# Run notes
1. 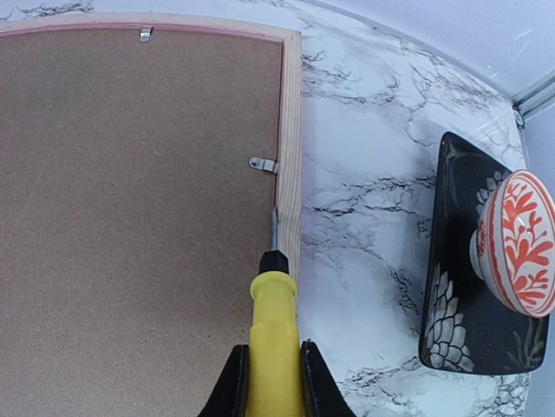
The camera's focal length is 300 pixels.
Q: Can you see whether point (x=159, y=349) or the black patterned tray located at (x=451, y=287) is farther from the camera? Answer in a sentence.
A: Out of point (x=159, y=349) and the black patterned tray located at (x=451, y=287), the one further from the camera is the black patterned tray located at (x=451, y=287).
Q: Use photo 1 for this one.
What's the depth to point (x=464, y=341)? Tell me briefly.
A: Point (x=464, y=341) appears at a camera distance of 0.187 m.
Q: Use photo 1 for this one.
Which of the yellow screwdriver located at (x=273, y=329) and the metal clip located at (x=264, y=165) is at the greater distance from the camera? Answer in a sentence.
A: Of the yellow screwdriver located at (x=273, y=329) and the metal clip located at (x=264, y=165), the one sitting further away is the metal clip.
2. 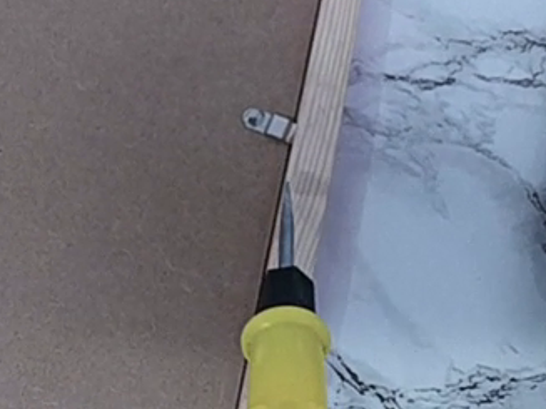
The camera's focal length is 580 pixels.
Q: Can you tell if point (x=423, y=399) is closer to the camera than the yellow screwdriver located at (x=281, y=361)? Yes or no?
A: no
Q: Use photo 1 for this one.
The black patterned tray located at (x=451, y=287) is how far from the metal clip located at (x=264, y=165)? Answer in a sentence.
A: distance from the metal clip located at (x=264, y=165) to the black patterned tray located at (x=451, y=287) is roughly 0.171 m
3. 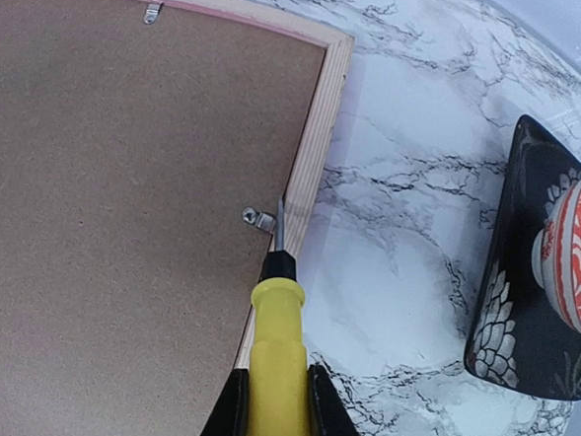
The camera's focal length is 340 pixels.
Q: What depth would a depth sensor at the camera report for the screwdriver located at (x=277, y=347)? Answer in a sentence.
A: Measured from the camera, the screwdriver located at (x=277, y=347) is 0.092 m away.
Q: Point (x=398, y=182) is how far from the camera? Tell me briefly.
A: The scene depth at point (x=398, y=182) is 0.206 m.
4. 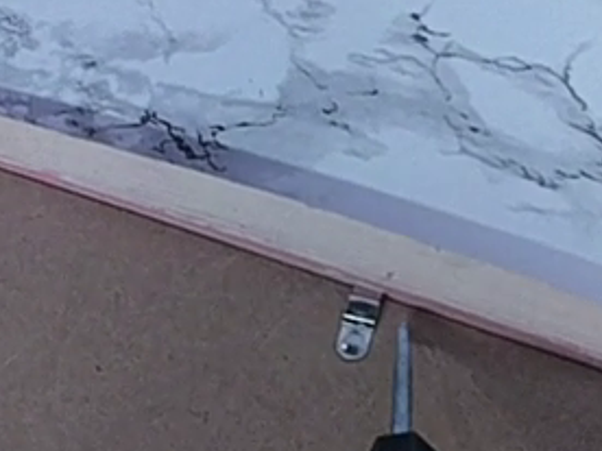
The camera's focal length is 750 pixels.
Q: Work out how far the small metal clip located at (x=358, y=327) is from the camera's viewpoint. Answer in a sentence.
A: The distance from the camera to the small metal clip located at (x=358, y=327) is 0.182 m.
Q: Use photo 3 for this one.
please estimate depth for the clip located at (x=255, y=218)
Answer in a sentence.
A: Looking through the camera, the clip located at (x=255, y=218) is about 0.180 m away.
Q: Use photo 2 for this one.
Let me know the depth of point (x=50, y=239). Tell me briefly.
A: The distance from the camera to point (x=50, y=239) is 0.186 m.
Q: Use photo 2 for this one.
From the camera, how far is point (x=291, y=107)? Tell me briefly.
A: Measured from the camera, point (x=291, y=107) is 0.204 m away.
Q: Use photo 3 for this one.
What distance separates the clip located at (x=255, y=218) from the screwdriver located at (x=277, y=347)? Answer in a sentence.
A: The direct distance between the clip located at (x=255, y=218) and the screwdriver located at (x=277, y=347) works out to 0.096 m.
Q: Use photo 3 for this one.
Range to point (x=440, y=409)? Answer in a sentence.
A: As far as I can tell, point (x=440, y=409) is 0.195 m from the camera.
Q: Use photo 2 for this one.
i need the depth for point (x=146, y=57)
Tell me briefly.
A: Point (x=146, y=57) has a depth from the camera of 0.202 m.
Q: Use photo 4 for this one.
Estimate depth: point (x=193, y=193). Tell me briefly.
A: The photo places point (x=193, y=193) at a depth of 0.201 m.
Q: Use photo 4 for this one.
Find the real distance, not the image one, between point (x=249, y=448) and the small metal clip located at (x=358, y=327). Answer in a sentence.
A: The distance of point (x=249, y=448) from the small metal clip located at (x=358, y=327) is about 0.039 m.
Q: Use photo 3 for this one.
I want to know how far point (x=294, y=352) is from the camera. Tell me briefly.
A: From the lens, point (x=294, y=352) is about 0.091 m away.
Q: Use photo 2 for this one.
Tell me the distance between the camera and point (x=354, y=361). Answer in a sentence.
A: Relative to the camera, point (x=354, y=361) sits at a depth of 0.197 m.
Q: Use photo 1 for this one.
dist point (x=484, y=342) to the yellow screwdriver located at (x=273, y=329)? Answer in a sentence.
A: The distance from point (x=484, y=342) to the yellow screwdriver located at (x=273, y=329) is 0.222 m.
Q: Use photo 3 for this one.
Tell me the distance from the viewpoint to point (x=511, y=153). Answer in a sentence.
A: As far as I can tell, point (x=511, y=153) is 0.201 m from the camera.
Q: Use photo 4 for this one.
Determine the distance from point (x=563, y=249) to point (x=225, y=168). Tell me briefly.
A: The estimated distance from point (x=225, y=168) to point (x=563, y=249) is 0.099 m.
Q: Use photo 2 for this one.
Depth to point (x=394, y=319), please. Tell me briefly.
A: The scene depth at point (x=394, y=319) is 0.201 m.
